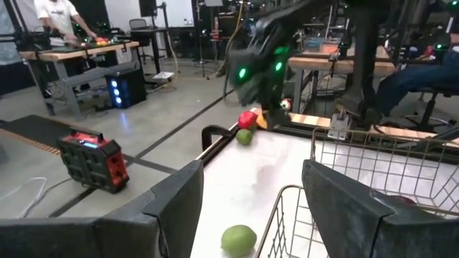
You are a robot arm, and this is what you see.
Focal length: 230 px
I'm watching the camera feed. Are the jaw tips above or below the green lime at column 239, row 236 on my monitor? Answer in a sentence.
In the picture, the jaw tips are above the green lime at column 239, row 236.

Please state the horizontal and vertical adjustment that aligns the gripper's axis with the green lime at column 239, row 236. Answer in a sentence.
It's 0.3 centimeters right and 23.8 centimeters down.

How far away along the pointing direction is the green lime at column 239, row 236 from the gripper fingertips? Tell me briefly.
20.3 centimeters.

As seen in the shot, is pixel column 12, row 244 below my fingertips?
Yes.

